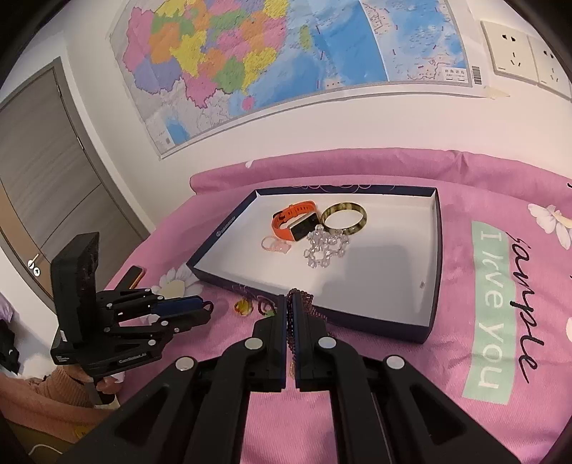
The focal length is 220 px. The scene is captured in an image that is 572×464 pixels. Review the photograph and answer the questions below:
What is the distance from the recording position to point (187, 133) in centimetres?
51.9

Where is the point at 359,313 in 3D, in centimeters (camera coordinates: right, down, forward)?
(6.4, 5.9, 18.2)

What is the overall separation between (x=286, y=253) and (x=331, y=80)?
0.933 feet

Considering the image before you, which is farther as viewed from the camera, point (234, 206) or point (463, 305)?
point (234, 206)

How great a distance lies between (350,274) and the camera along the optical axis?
0.215 metres

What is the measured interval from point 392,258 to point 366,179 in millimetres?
132

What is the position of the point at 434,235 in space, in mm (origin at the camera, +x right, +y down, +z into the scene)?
(166, -14, 207)

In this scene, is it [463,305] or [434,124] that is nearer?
[463,305]

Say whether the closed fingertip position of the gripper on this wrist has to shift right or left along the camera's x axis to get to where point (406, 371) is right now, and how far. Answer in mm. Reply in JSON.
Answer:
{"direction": "right", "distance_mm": 40}

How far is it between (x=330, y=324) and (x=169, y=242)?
0.383 meters

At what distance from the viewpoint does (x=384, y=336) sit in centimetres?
15.5

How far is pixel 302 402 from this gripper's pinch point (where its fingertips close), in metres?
0.087

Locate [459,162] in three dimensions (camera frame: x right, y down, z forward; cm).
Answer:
(26.0, -12.8, 23.7)

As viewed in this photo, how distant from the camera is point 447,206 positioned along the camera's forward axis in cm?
22.5

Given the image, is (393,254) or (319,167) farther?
(319,167)

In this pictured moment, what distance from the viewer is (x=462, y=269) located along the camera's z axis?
0.165m

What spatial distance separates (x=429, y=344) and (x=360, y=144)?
325mm

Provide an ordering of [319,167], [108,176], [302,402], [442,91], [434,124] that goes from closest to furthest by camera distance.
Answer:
1. [302,402]
2. [442,91]
3. [434,124]
4. [319,167]
5. [108,176]

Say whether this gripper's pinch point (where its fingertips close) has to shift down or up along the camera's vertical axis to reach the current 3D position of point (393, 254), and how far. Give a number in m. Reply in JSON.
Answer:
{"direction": "up", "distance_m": 0.029}

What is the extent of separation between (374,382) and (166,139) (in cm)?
79.0

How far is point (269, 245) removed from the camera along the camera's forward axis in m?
0.294

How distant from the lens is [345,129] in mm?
328

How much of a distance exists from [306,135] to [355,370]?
0.403 metres

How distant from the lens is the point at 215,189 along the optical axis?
57.5 centimetres

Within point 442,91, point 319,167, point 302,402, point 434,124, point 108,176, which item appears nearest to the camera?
point 302,402

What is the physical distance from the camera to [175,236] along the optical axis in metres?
0.434

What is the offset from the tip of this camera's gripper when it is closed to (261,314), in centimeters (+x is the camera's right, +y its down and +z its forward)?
(-2.8, 3.3, 8.9)
